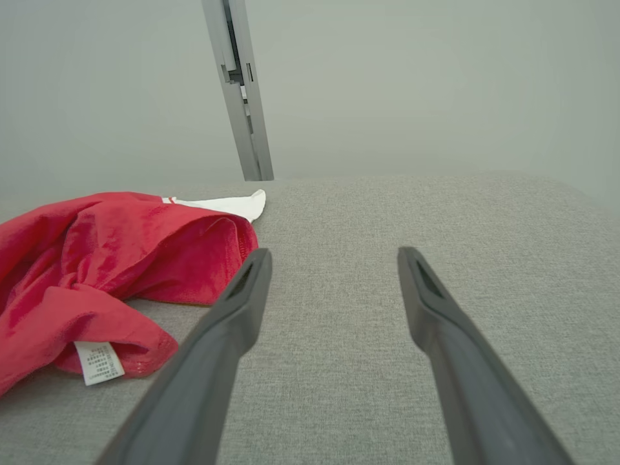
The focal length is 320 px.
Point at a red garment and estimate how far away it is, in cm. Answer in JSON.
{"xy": [17, 294], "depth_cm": 23.6}
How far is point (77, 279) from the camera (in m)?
0.250
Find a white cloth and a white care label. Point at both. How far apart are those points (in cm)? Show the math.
White cloth: pixel (247, 207), depth ≈ 37.2 cm
White care label: pixel (103, 369), depth ≈ 20.3 cm
Gap in the image plane ≈ 12.9 cm
Depth gap = 37.2 - 20.3 = 16.9 cm
Distance = sqrt(gap in the image plane^2 + depth gap^2) = sqrt(12.9^2 + 16.9^2) = 21.3 cm
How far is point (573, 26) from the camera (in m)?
0.586
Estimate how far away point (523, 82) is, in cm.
64.5
